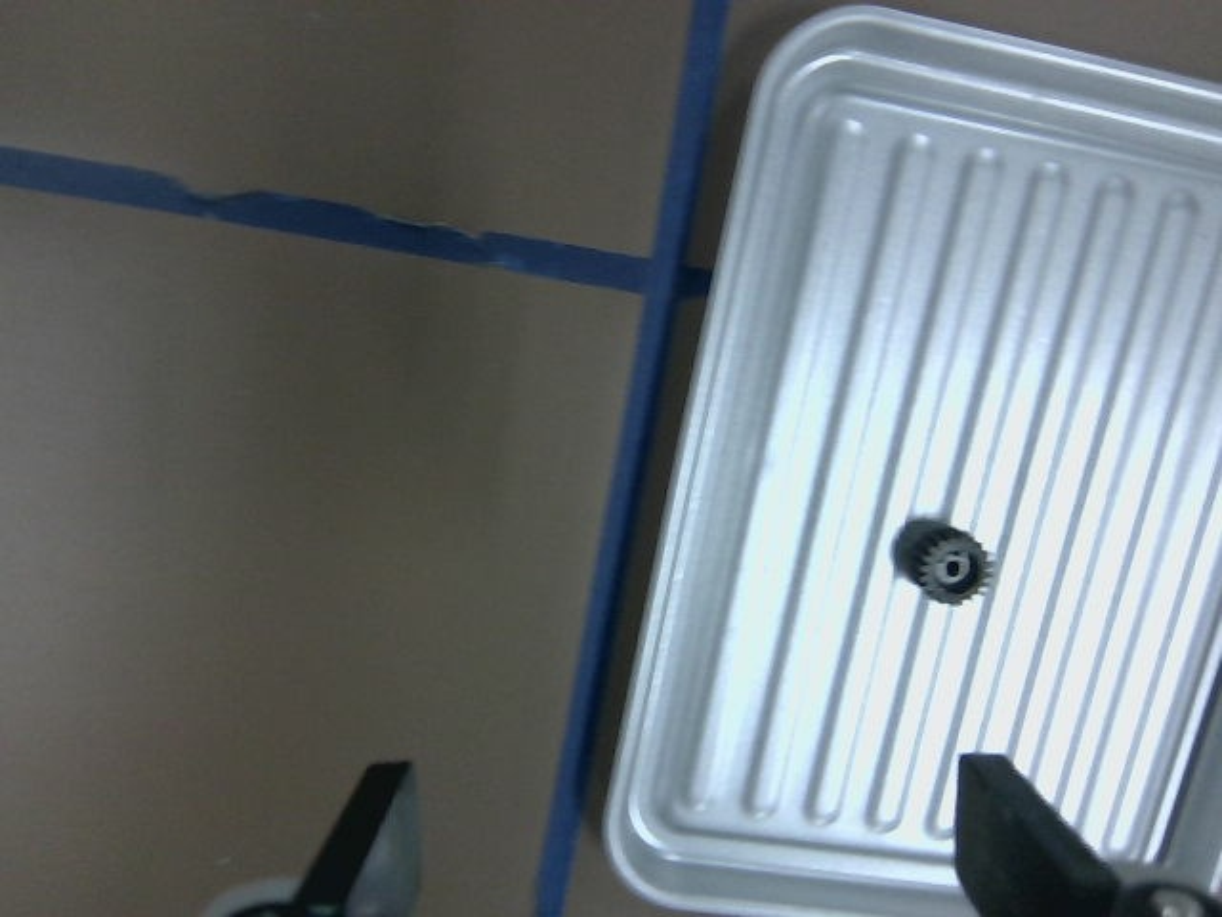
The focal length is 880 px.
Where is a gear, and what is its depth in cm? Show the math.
Pixel: (940, 554)
Endpoints: (905, 525), (978, 592)
Size in pixels = √((978 - 905)² + (592 - 525)²) = 99 px
Actual size ≈ 2.8 cm
Distance = focal length · actual size / size in pixels = 880 · 2.8 / 99 = 24.9 cm
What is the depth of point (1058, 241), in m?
0.251
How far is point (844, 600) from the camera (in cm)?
26.4
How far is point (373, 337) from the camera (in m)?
0.244
